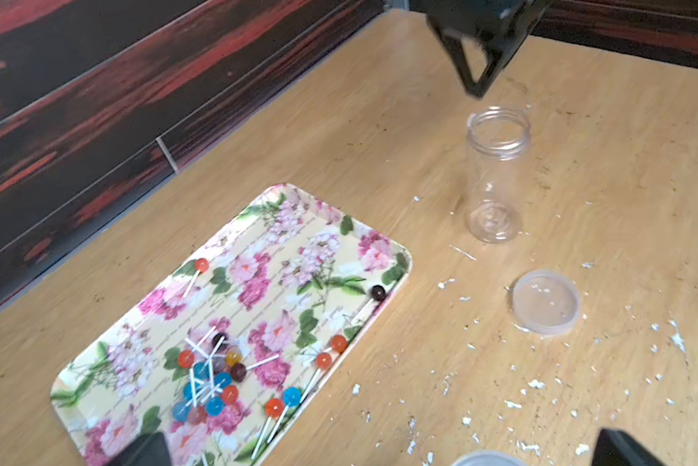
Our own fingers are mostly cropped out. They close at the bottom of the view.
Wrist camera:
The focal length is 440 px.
Q: I need to line up with the flowered tray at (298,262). How far sideways?
[A] left by 7.6 cm [B] right by 7.6 cm
A: A
Q: The jar — depth?
[A] 358.2 cm [B] 37.0 cm [C] 168.0 cm [D] 78.8 cm
A: B
Q: What lateral offset separates the jar from the gripper's fingertips?
[A] right by 10.6 cm [B] left by 10.6 cm
A: A
Q: How far must the end effector move forward until its tips are level with the flowered tray?
[A] 136.0 cm [B] 31.7 cm [C] 281.8 cm [D] 65.6 cm
A: B
